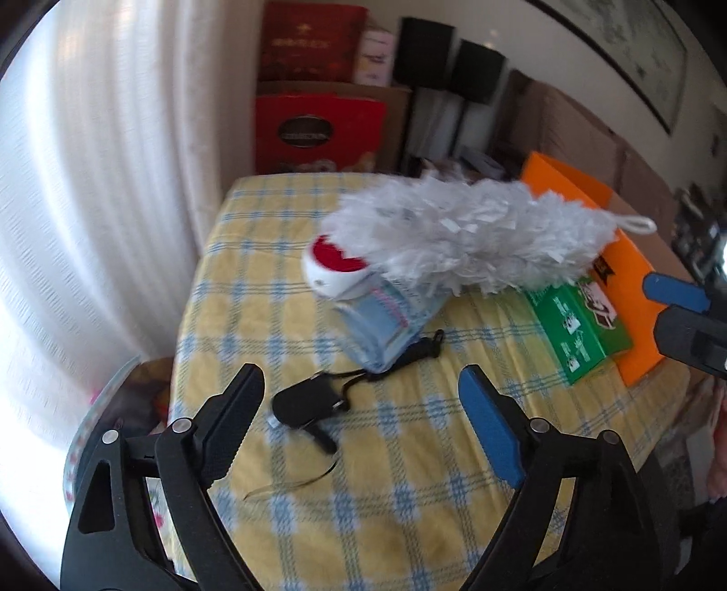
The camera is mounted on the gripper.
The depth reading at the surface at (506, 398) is 8.2cm.
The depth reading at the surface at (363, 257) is 15.0cm.
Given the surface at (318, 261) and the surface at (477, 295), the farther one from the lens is the surface at (477, 295).
